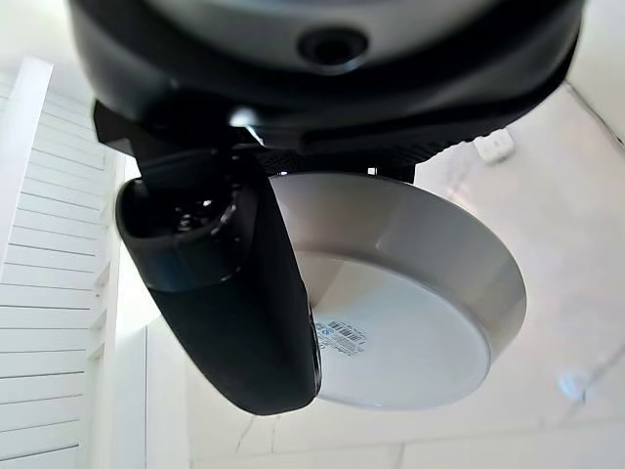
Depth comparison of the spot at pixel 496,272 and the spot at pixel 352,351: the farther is the spot at pixel 352,351.
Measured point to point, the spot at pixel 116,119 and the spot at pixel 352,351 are 129 millimetres apart.
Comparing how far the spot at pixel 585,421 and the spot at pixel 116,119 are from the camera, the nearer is the spot at pixel 116,119.
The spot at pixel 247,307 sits 62 millimetres from the camera.
